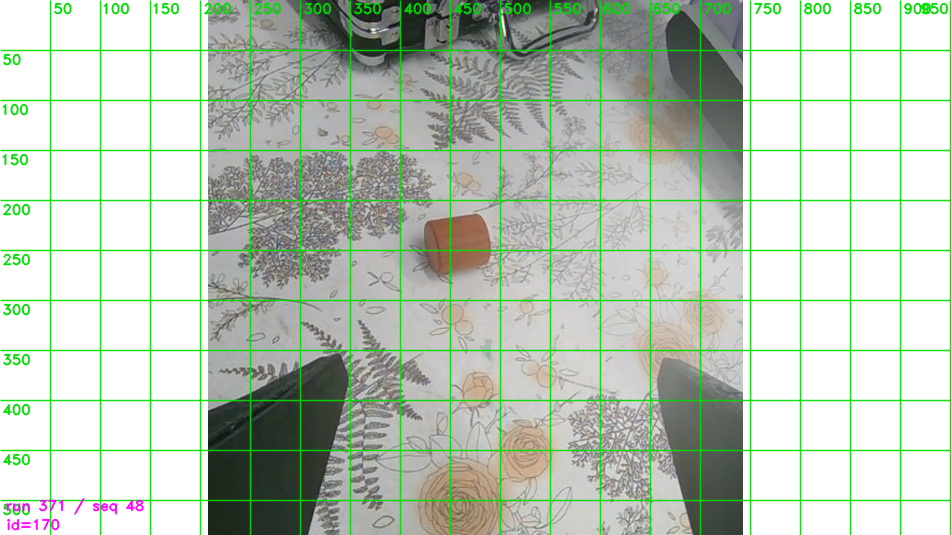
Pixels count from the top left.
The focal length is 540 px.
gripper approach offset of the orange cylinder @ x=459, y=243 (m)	0.124
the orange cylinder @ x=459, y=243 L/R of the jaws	left
